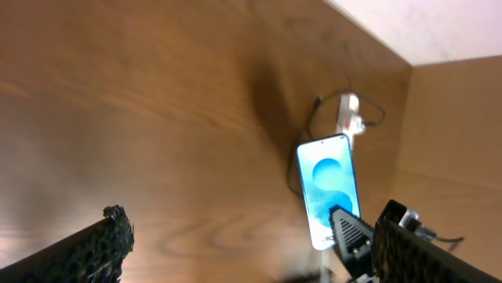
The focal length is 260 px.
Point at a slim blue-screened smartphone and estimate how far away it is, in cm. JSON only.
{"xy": [323, 154], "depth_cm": 33.8}
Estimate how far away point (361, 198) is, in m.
0.884
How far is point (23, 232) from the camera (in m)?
0.321
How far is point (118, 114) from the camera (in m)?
0.371
